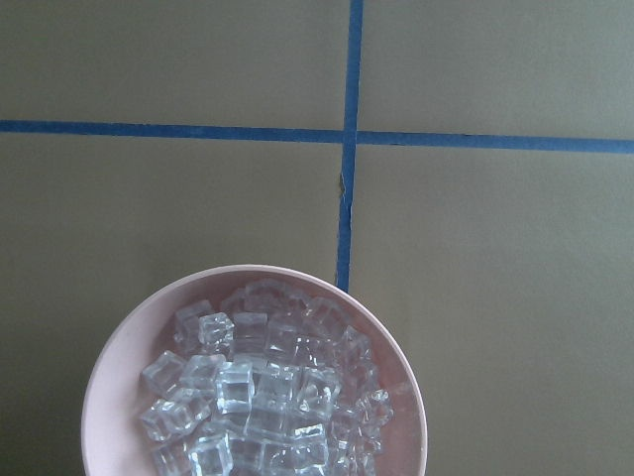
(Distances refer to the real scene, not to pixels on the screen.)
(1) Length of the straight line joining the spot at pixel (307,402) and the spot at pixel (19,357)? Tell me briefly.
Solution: roughly 252 millimetres
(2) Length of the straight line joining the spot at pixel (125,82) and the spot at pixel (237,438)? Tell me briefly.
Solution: roughly 285 millimetres
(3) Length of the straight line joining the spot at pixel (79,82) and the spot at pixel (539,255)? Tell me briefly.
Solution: roughly 390 millimetres
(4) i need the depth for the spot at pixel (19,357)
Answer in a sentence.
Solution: The spot at pixel (19,357) sits about 374 millimetres away.
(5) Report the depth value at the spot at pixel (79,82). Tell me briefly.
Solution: About 371 millimetres.
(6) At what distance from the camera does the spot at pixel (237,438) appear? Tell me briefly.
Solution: 300 millimetres.
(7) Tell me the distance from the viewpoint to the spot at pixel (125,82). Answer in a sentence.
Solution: Its depth is about 369 millimetres.
